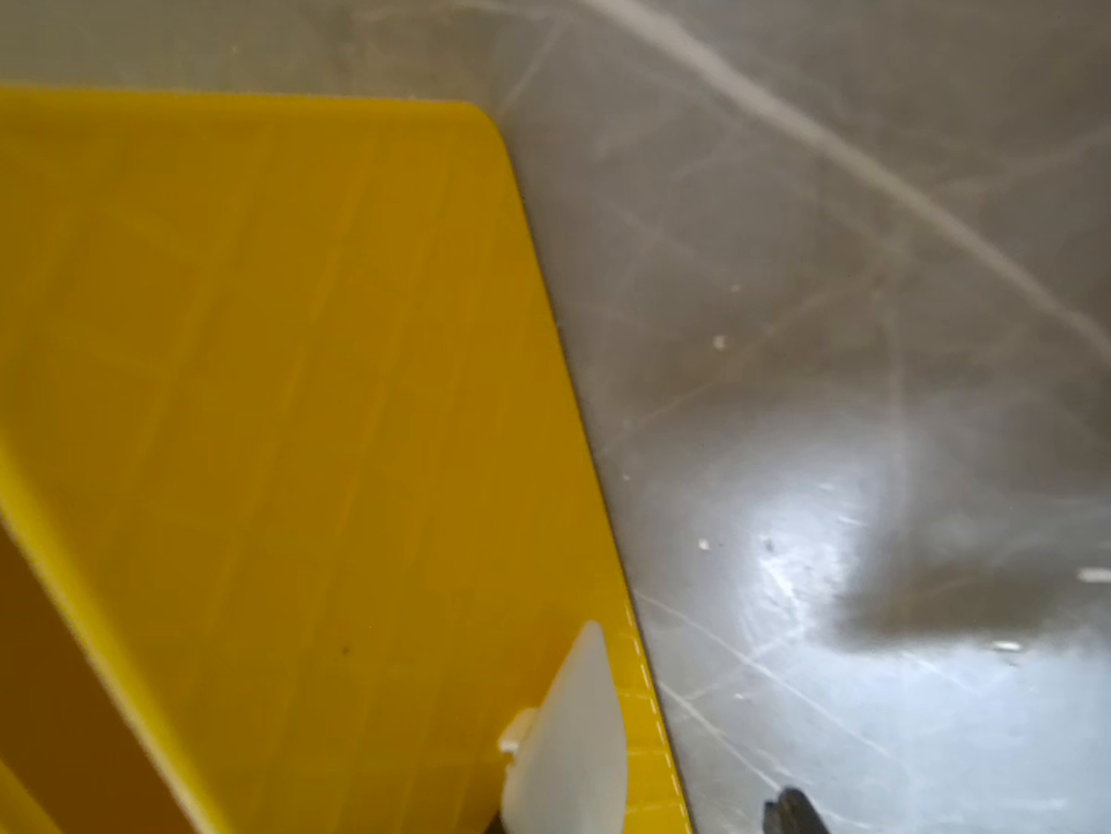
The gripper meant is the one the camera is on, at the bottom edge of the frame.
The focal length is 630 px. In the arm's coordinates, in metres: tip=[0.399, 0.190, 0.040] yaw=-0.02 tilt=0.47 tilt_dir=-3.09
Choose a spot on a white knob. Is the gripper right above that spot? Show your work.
White knob: pixel (567, 773)
Spot straight below the gripper: (718, 672)
Gap right in the picture ~ -0.012 m
Gap up in the picture ~ 0.005 m (measured in the arm's xy plane; from this camera angle, the point appears below the landing spot)
Picture right, in the arm's axes = (cos(yaw), sin(yaw)) = (cos(-0.02), sin(-0.02)) = (1.000, -0.020)
Picture up, in the arm's axes = (-sin(yaw), cos(yaw)) = (0.020, 1.000)
Move = gap right * picture right + gap up * picture up = -0.012 * (1.000, -0.020) + 0.005 * (0.020, 1.000) = (-0.012, 0.005) m
New position = tip + move = (0.399, 0.190) + (-0.012, 0.005) = (0.387, 0.195) m
Distance to move = sqrt((-0.012)**2 + 0.005**2) = 0.013 m
Lined up (within 0.02 m)? 0.013 < 0.02, so yes
